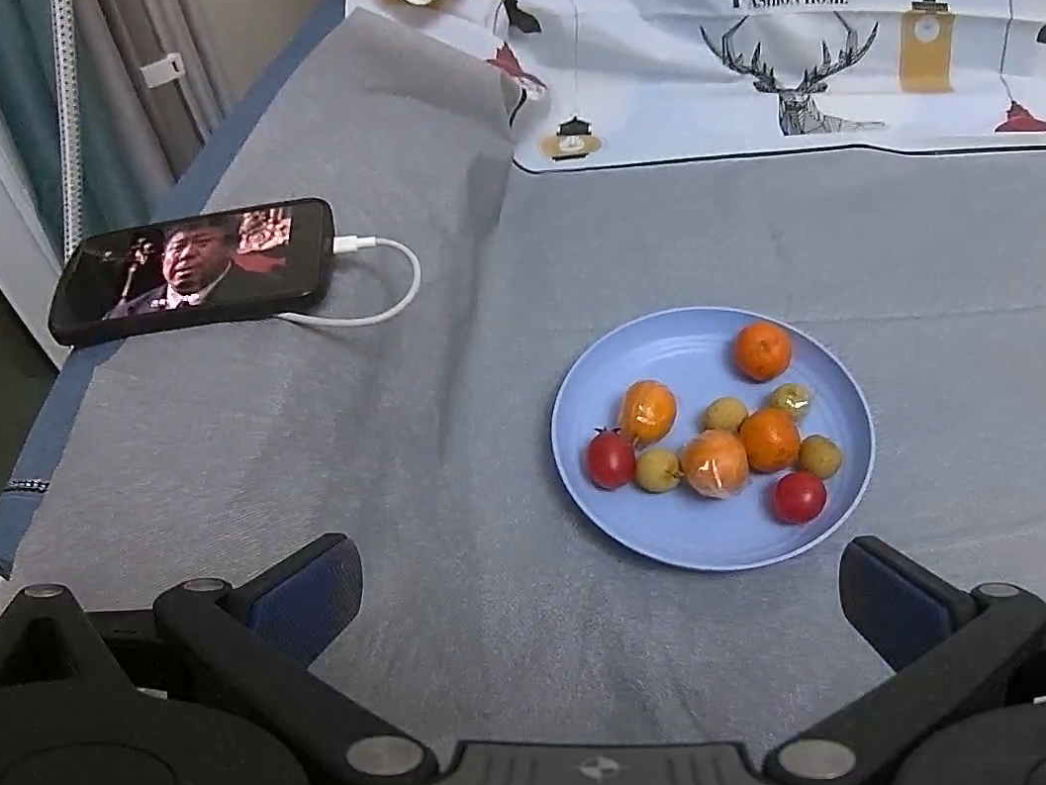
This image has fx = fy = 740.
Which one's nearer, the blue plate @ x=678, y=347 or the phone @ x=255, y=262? Pretty sure it's the phone.
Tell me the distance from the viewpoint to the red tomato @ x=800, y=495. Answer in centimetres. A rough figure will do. Approximately 41 centimetres.
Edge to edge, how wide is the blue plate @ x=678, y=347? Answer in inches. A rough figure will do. Something like 8 inches.
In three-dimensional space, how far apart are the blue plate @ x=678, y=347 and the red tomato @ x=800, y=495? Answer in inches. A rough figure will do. I'd say 6 inches.
